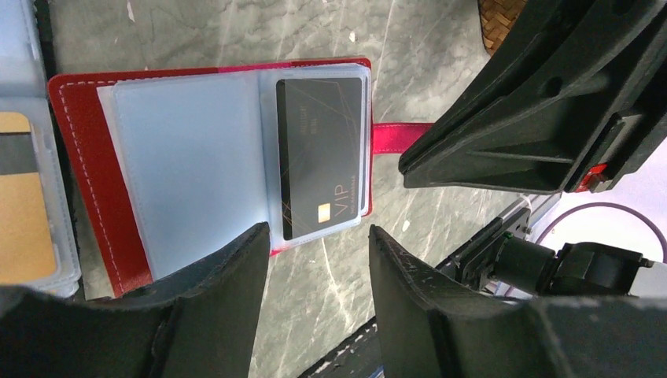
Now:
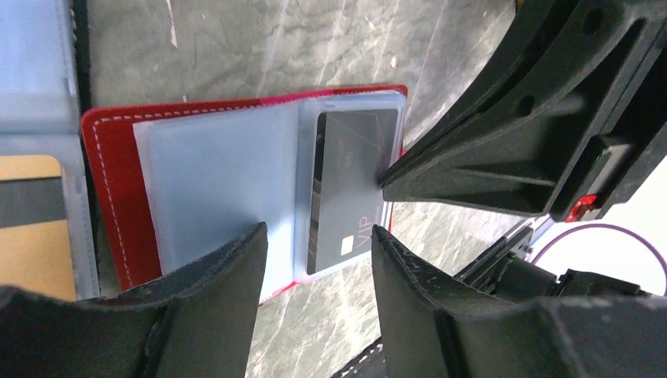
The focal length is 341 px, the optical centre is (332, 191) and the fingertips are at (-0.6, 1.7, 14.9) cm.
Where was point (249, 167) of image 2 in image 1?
[212, 131]
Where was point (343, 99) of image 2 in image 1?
[302, 69]
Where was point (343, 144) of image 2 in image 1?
[306, 111]
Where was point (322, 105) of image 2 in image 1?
[279, 74]
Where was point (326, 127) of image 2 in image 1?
[285, 95]
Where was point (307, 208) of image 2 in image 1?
[276, 174]
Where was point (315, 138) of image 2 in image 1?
[275, 106]
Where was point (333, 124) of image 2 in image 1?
[293, 92]
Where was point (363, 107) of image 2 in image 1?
[323, 76]
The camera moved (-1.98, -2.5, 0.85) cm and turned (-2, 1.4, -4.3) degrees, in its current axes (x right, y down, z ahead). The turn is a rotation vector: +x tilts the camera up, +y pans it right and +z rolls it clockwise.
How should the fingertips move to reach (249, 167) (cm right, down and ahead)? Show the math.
Match in image 1: (212, 131)
Lens distortion: small
With the camera's turn undone = (212, 131) rotated by (2, -1.4, 4.3) degrees = (207, 109)
Disparity in y = 109 - 167 = -58 px
Pixels from centre = 109 - 191 = -82 px
Depth = (focal length * move down - pixels from centre * move ahead) / disparity = (341 * (-2.5) - (-82) * 0.85) / (-58) = (-852.5 - (-69.7)) / (-58) = -782.8 / (-58) = 13.5 cm
Right of the camera = (x - centre x) * depth / focal length = (249 - 332) * 13.5 / 341 = -3.3 cm
Down from the camera = (y - centre y) * depth / focal length = (167 - 191) * 13.5 / 341 = -1.0 cm
From the fingertips = (right, down, depth) - fingertips = (-3.3, -1.0, 13.5) - (-0.6, 1.7, 14.9) = (-2.7, -2.7, -1.4) cm
Is that point where the fingertips would close? no
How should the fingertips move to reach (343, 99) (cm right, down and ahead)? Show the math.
Match in image 1: (302, 69)
Lens distortion: small
With the camera's turn undone = (302, 69) rotated by (2, -1.4, 4.3) degrees = (303, 53)
Disparity in y = 53 - 99 = -46 px
Pixels from centre = 53 - 191 = -138 px
Depth = (focal length * move down - pixels from centre * move ahead) / disparity = (341 * (-2.5) - (-138) * 0.85) / (-46) = (-852.5 - (-117.3)) / (-46) = -735.2 / (-46) = 16.0 cm
Right of the camera = (x - centre x) * depth / focal length = (343 - 332) * 16.0 / 341 = 0.5 cm
Down from the camera = (y - centre y) * depth / focal length = (99 - 191) * 16.0 / 341 = -4.3 cm
From the fingertips = (right, down, depth) - fingertips = (0.5, -4.3, 16.0) - (-0.6, 1.7, 14.9) = (1.1, -6.0, 1.1) cm
Is that point where the fingertips would close? no
